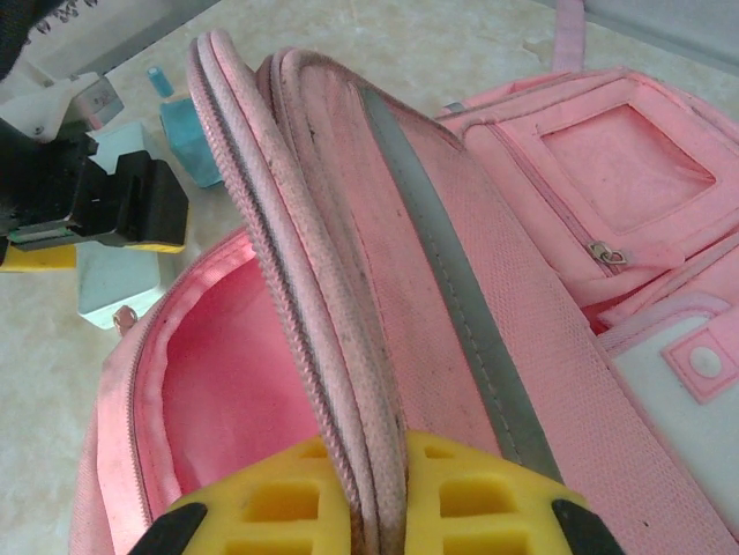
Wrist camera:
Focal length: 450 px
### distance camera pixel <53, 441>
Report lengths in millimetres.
Estimated at 299 mm.

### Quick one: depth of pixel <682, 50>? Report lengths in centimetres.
40 cm.

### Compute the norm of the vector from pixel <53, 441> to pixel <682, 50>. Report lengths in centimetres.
~59 cm

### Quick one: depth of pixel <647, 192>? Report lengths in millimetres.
I'd estimate 279 mm.

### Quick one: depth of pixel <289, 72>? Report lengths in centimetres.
Depth: 10 cm.

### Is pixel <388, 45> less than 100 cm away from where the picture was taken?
Yes

